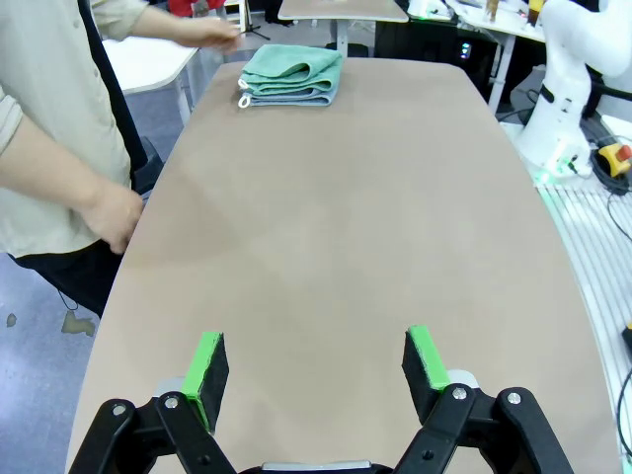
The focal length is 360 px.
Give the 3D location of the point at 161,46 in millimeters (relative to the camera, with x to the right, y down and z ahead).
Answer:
(-504, -646, 979)

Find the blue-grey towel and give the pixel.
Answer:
(290,98)

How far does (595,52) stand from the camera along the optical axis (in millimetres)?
455

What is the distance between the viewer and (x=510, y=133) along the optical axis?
800 millimetres

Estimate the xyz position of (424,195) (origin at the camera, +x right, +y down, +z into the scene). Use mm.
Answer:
(152, -68, 482)

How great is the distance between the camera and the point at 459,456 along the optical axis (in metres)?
0.272

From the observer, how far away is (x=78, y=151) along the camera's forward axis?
0.423 meters

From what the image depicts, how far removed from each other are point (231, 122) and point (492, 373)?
0.564 m

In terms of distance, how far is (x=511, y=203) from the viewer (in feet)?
1.542

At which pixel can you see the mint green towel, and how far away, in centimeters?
(294, 65), 61.9 centimeters

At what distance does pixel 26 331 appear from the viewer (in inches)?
51.14

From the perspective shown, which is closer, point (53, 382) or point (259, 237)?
point (259, 237)

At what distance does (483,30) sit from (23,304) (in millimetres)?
2964

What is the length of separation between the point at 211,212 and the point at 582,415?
1.710 ft

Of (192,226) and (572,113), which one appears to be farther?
(572,113)

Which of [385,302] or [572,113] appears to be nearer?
[385,302]

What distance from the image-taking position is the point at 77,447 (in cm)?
27.3

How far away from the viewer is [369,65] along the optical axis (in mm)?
758

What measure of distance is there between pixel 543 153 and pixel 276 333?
28.48 inches
